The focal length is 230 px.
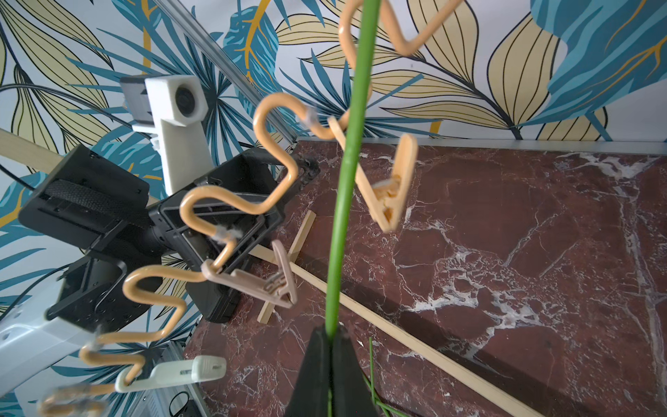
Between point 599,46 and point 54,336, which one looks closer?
point 54,336

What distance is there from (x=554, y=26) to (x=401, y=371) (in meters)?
0.49

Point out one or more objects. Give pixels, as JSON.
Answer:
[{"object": "pale yellow clothespin", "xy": [391, 187]}]

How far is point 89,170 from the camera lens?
0.632 feet

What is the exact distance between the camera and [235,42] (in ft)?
1.95

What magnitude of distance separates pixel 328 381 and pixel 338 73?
56.0cm

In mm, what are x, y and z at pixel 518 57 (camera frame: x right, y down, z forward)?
(277, -200, 340)

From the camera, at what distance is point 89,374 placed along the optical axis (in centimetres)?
58.6

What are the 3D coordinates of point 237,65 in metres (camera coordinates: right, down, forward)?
(-0.261, -0.375, 0.676)

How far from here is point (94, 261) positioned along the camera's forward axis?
0.787 ft

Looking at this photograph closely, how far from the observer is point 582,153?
1.207ft

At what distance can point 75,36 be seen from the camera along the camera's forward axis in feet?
1.54

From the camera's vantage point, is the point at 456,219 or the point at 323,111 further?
the point at 323,111

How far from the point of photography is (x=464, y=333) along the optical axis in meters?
0.35

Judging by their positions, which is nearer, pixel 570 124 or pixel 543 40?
pixel 543 40

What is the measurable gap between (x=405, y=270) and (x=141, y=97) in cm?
42.8

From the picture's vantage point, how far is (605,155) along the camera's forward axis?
352 mm

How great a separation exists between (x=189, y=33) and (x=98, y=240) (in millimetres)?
603
